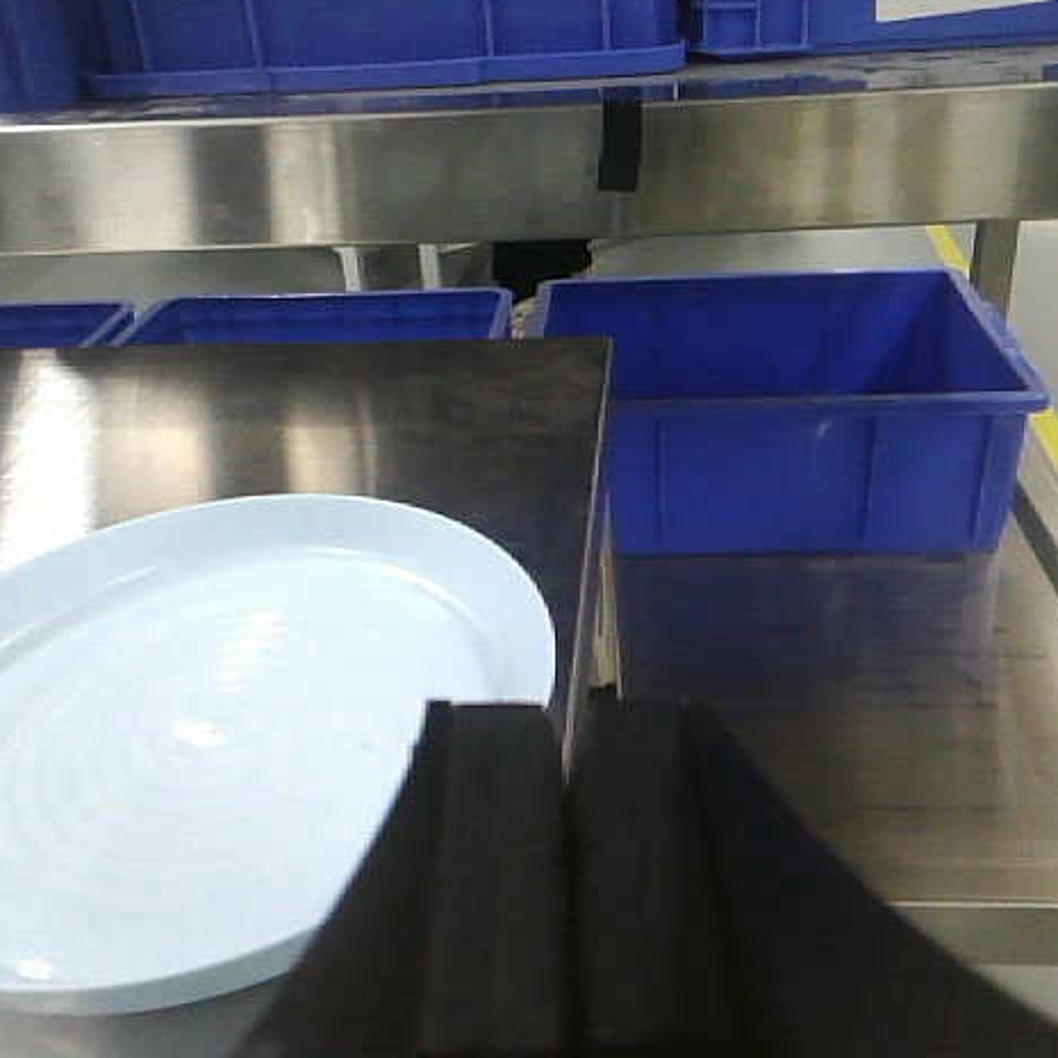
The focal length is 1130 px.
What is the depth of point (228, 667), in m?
0.329
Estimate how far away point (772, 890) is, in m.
0.084
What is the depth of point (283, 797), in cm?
28.5
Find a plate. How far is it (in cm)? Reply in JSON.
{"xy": [124, 767], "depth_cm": 29.8}
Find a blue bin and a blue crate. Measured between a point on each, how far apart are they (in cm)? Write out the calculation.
Blue bin: pixel (189, 28), depth ≈ 65.8 cm
Blue crate: pixel (802, 410), depth ≈ 104.0 cm
Difference across the image ≈ 47.8 cm
Depth difference = 104.0 − 65.8 = 38.2 cm
Straight-line distance = √(difference across the image² + depth difference²) = √(47.8² + 38.2²) = 61.2 cm
